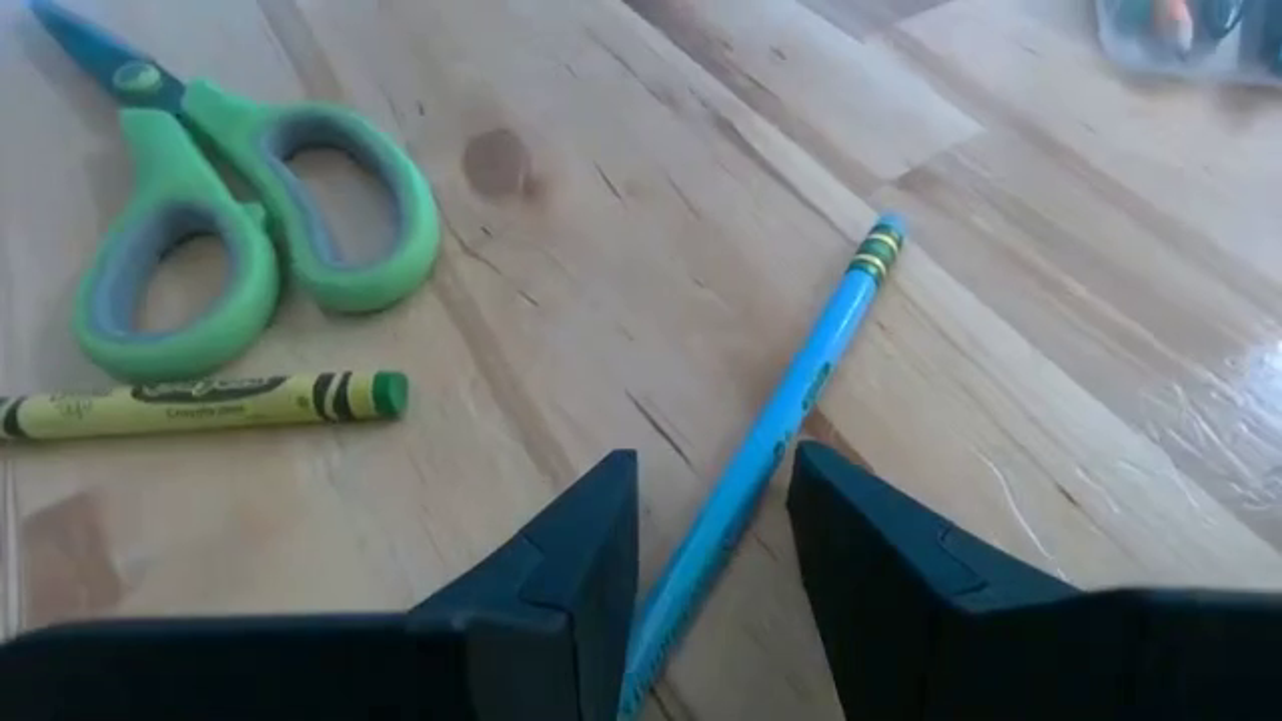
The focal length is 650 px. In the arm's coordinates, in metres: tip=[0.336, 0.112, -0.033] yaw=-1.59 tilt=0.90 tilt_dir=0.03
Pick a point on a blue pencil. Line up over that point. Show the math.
Blue pencil: pixel (772, 445)
Where the gripper would land: (718, 471)
Error right in the picture ≈ 0.007 m
Error up in the picture ≈ -0.004 m
Picture right, in the arm's axes = (cos(yaw), sin(yaw)) = (cos(-1.59), sin(-1.59)) = (-0.019, -1.000)
Picture up, in the arm's axes = (-sin(yaw), cos(yaw)) = (1.000, -0.019)
Move = error right * picture right + error up * picture up = 0.007 * (-0.019, -1.000) + (-0.004) * (1.000, -0.019) = (-0.004, -0.007) m
Target = tip + move = (0.336, 0.112) + (-0.004, -0.007) = (0.332, 0.105) m
Distance to move = sqrt((-0.004)^2 + (-0.007)^2) = 0.008 m
Lined up already (within 0.02 m)? 0.008 < 0.02, so yes
